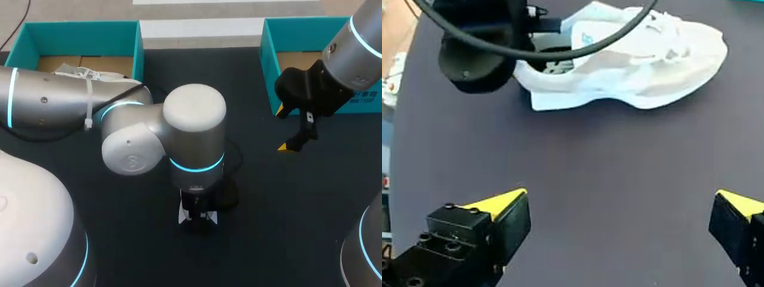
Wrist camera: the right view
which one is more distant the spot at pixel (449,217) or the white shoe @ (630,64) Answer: the white shoe @ (630,64)
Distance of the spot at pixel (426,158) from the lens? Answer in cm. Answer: approx. 37.8 cm
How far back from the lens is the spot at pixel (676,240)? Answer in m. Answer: approx. 0.315 m
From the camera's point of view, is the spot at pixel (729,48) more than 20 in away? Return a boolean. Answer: false
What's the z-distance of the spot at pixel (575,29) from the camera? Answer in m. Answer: approx. 0.282 m
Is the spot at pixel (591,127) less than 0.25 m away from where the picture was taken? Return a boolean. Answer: false
